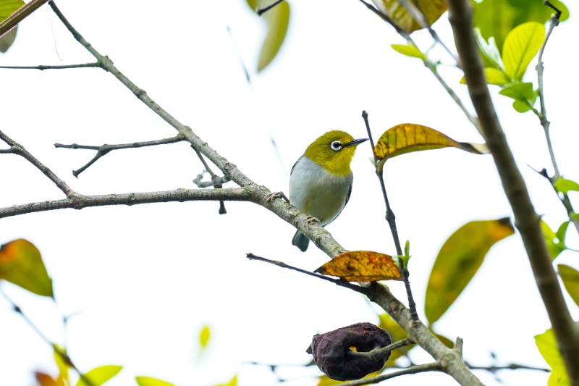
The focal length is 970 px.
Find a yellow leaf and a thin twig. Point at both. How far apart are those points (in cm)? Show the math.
Yellow leaf: at (417, 142), depth ≈ 70.9 cm
Thin twig: at (392, 224), depth ≈ 67.4 cm
Offset in the image plane ≈ 6.3 cm
Depth offset = 70.9 - 67.4 = 3.5 cm
Distance = √(offset in the image plane² + depth offset²) = √(6.3² + 3.5²) = 7.2 cm
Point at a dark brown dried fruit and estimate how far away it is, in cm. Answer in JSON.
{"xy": [341, 354], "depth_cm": 72.8}
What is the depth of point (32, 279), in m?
0.78
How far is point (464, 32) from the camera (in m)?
0.54
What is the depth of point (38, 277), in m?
0.78
